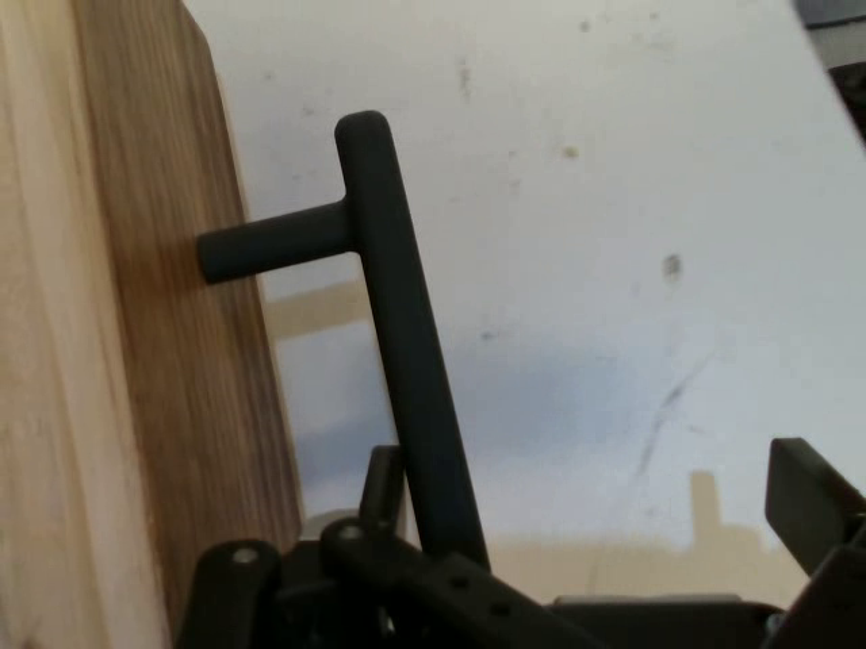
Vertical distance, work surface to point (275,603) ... 141 mm
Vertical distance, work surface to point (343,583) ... 134 mm
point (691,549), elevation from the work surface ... 0 mm
